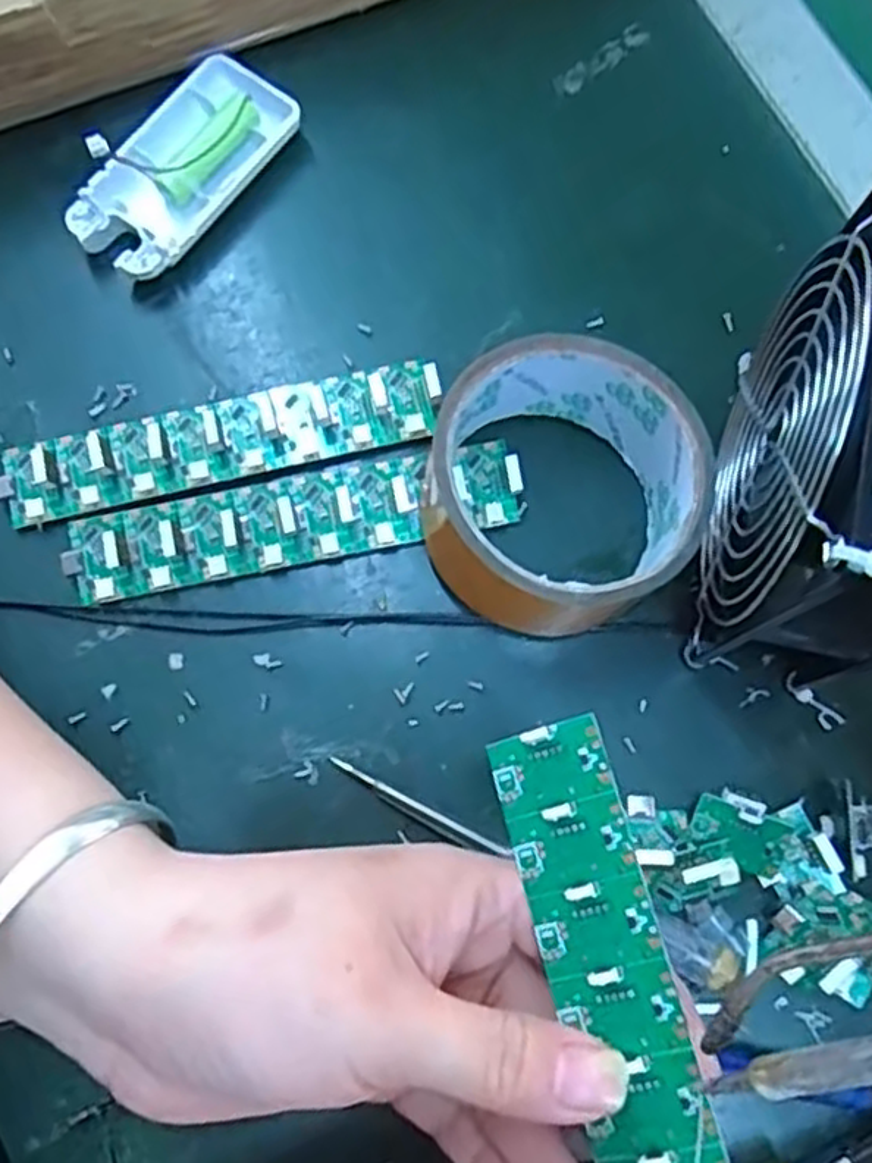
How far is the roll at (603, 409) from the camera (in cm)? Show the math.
Edges: (566, 334), (566, 636)
True size: about 10.1 cm
Size in the image = 636 - 334 = 302 px
Focal length: about 920 px
Distance from the camera = focal length * true size / size in the image = 920 * 10.1 / 302 = 30.8 cm
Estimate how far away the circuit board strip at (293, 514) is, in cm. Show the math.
Edges: (64, 564), (522, 476)
True size: about 16.4 cm
Size in the image = sqrt((522 - 64)^2 + (564 - 476)^2) = 466 px
Distance from the camera = focal length * true size / size in the image = 920 * 16.4 / 466 = 32.4 cm
